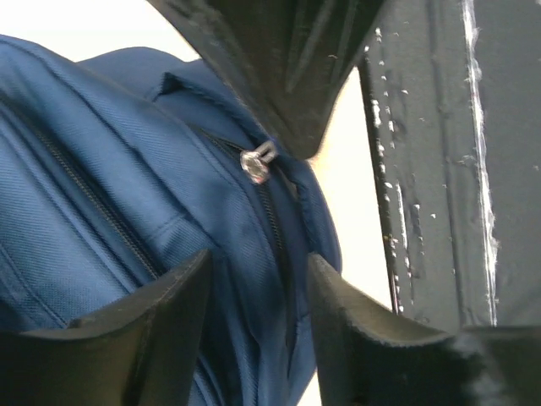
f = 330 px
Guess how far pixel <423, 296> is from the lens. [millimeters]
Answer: 233 mm
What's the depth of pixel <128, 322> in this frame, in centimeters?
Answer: 7.1 cm
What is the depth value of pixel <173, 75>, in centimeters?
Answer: 16.3 cm
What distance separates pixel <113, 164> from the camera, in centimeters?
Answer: 13.9 cm
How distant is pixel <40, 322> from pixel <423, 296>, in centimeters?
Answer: 22.6 cm
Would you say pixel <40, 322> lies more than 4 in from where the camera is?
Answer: Yes
